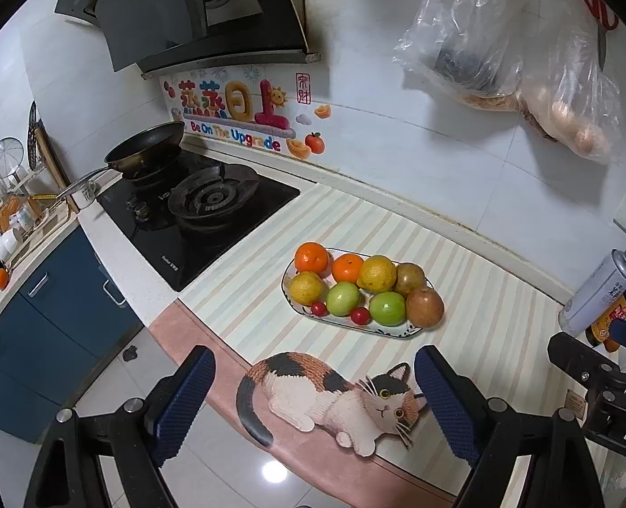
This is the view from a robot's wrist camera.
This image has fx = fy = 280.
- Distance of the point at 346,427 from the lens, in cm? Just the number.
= 34
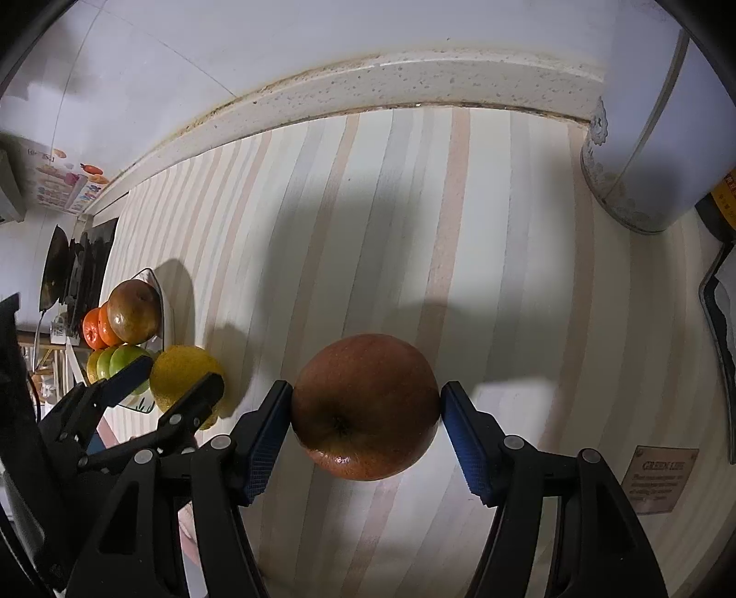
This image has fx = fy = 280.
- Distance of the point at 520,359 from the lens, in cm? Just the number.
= 13
